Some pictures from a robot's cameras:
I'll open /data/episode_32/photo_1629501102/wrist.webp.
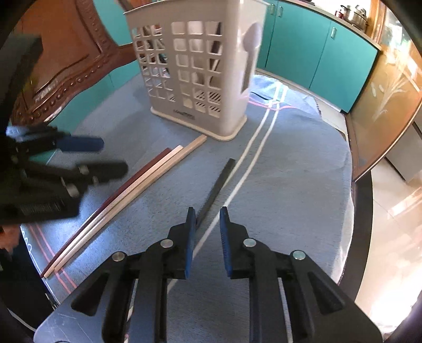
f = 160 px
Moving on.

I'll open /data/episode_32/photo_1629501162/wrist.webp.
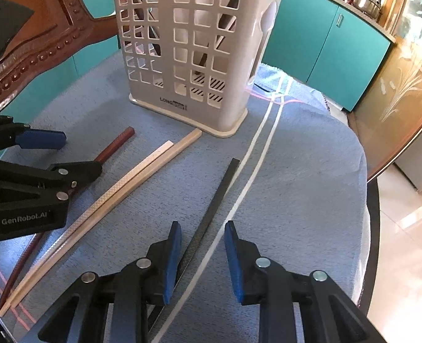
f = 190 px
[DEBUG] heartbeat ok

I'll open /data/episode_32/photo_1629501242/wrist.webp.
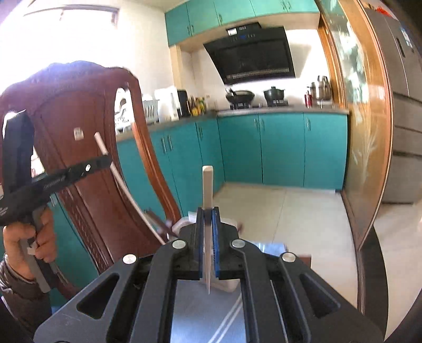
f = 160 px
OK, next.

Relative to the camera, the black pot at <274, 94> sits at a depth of one hundred thirty-nine centimetres.
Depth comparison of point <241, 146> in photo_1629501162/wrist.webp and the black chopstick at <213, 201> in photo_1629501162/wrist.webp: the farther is point <241, 146> in photo_1629501162/wrist.webp.
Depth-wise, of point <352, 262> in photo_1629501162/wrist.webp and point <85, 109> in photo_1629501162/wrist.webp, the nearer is point <352, 262> in photo_1629501162/wrist.webp.
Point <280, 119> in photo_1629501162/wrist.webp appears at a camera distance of twenty centimetres.
